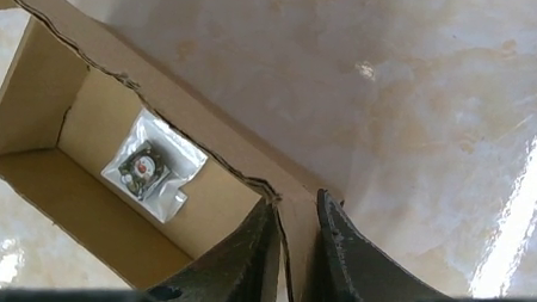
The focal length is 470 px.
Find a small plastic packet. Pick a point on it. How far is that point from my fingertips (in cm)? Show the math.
Where the fingertips would meet: at (298, 202), depth: about 14.9 cm
Small plastic packet: at (155, 161), depth: about 27.4 cm
Ahead = object depth - fingertip depth = 27.4 - 14.9 = 12.5 cm
Right of the fingertips: about -8.7 cm
Down from the fingertips: about -0.7 cm
Straight-line distance = sqrt(ahead^2 + right^2 + down^2) = sqrt(12.5^2 + (-8.7)^2 + (-0.7)^2) = 15.2 cm
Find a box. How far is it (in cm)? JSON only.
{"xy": [78, 84], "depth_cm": 28.3}
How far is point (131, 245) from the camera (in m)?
0.262
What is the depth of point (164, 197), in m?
0.277
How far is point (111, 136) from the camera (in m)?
0.285
